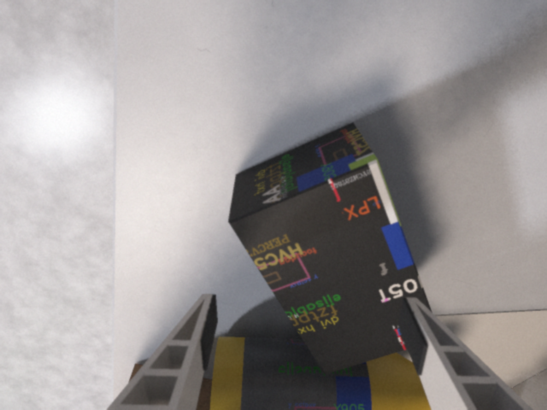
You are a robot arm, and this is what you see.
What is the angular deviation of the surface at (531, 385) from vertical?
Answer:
0 degrees.
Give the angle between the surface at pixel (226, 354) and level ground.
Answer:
87 degrees.
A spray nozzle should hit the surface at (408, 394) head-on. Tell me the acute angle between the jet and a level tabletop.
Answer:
31 degrees.
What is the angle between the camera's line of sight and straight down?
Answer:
30 degrees.
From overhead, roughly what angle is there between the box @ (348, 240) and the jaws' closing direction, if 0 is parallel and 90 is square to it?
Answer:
65 degrees.
